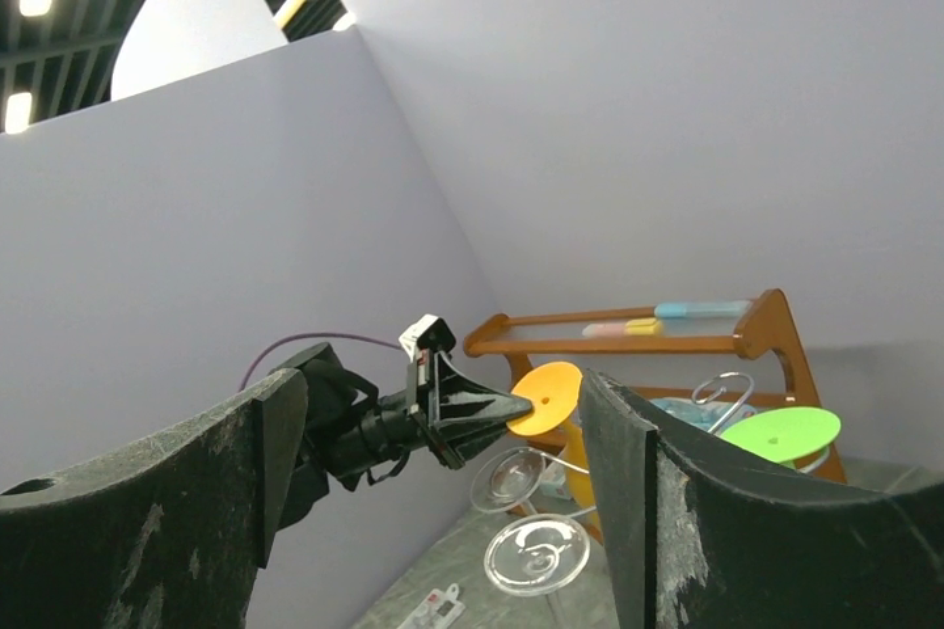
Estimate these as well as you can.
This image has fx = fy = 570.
**Question:** Say whether the small white tag at [409, 340] is less than 30 inches from the pincer tips.
**Answer:** yes

